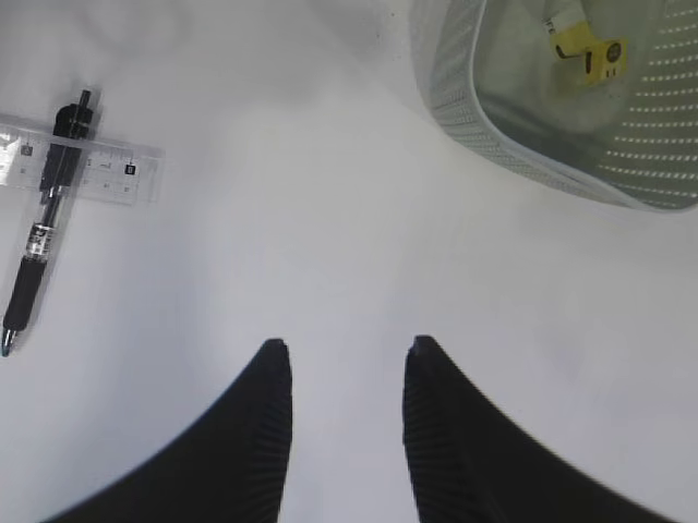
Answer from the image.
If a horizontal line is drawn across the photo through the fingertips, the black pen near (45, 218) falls above it.
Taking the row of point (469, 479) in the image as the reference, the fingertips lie above it.
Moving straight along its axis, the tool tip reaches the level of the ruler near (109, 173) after 7.1 inches.
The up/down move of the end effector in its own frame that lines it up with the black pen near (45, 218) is 1.3 inches down.
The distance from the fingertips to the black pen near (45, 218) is 9.1 inches.
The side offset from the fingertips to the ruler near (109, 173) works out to 4.8 inches to the left.
